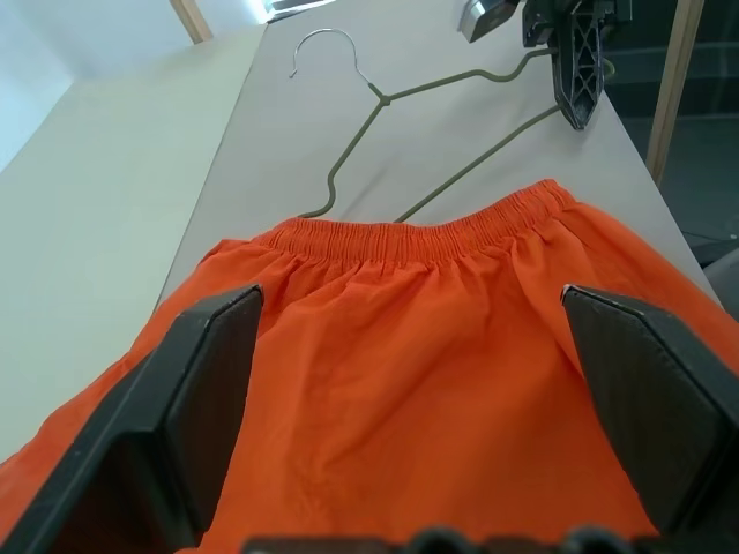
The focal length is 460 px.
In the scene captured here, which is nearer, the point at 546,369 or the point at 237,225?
the point at 546,369

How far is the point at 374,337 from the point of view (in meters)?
0.258

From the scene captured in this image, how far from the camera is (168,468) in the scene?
0.062 m

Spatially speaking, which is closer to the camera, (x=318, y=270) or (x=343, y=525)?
(x=343, y=525)

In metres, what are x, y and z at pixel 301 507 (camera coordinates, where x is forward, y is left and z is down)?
(0.214, 0.033, 0.110)

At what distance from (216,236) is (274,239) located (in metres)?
0.119

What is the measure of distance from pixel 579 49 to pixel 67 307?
0.485 metres

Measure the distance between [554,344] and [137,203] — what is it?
1.491 feet

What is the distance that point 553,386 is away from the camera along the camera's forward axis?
0.724 feet

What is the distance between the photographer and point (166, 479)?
0.207 feet

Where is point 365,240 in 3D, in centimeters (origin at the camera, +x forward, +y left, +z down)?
(30.4, 0.4, -2.2)

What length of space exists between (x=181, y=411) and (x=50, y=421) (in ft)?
0.972

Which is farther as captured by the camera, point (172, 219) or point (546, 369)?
point (172, 219)

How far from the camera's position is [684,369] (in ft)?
0.219

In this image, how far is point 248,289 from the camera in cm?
9.6

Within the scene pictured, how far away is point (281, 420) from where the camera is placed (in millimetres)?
236

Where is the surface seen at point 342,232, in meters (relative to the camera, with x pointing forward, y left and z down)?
(0.312, 0.020, -0.028)

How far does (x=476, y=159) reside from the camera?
368mm

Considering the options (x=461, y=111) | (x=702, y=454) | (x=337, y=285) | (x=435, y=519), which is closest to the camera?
(x=702, y=454)

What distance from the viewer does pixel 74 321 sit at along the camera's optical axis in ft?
1.337

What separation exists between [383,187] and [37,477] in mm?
306

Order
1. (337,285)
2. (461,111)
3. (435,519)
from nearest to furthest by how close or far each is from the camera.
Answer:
(435,519), (337,285), (461,111)

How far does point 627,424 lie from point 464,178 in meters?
0.298
